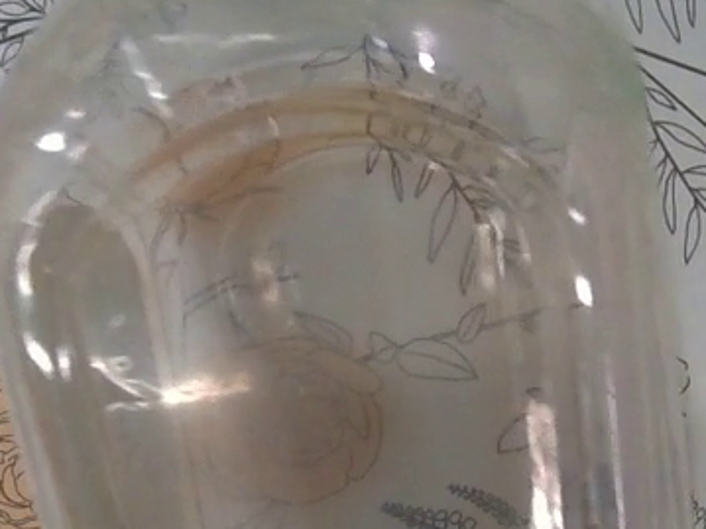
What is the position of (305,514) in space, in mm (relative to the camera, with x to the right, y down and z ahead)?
(-7, 38, 114)

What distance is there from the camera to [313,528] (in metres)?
0.114

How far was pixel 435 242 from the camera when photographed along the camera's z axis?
0.363 feet

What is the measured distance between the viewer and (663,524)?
11.1 centimetres

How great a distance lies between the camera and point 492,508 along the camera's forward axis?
11.2cm

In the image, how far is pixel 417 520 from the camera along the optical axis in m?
0.113

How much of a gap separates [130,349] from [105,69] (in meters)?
0.039

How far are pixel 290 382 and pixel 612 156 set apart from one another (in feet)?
0.186

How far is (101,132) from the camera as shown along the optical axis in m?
0.110

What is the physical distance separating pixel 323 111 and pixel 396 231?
0.77 inches

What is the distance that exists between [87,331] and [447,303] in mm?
53

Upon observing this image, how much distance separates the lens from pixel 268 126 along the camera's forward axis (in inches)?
4.30

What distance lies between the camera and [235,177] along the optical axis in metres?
0.111

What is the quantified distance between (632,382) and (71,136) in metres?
0.088

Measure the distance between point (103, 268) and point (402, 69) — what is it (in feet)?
0.167

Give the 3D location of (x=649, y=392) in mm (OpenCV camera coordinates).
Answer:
(44, 19, 110)

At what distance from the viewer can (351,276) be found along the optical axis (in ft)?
0.366

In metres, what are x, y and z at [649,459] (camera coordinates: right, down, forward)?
(0.044, 0.029, 0.110)
